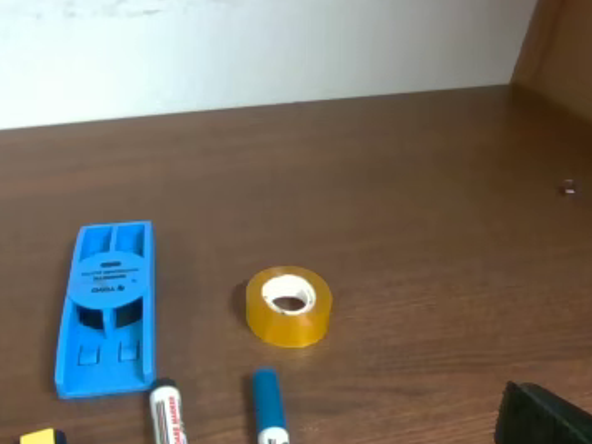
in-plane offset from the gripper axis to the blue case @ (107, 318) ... left: 8.2cm, down: 11.8cm
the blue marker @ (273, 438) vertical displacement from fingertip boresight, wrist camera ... down: 13.8cm
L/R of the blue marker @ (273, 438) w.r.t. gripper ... right
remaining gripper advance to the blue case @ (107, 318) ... 19.0cm
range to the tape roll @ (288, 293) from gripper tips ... 26.6cm
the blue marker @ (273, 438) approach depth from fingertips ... 12.0cm
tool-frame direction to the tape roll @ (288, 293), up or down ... down
